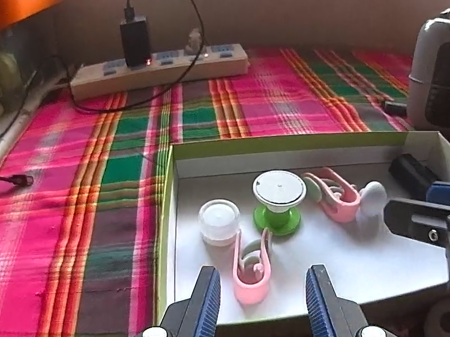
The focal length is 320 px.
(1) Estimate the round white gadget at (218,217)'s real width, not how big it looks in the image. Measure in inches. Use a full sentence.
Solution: In reality, the round white gadget at (218,217) is 1 inch wide.
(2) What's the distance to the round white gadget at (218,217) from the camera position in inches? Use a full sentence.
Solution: Looking through the camera, the round white gadget at (218,217) is about 8 inches away.
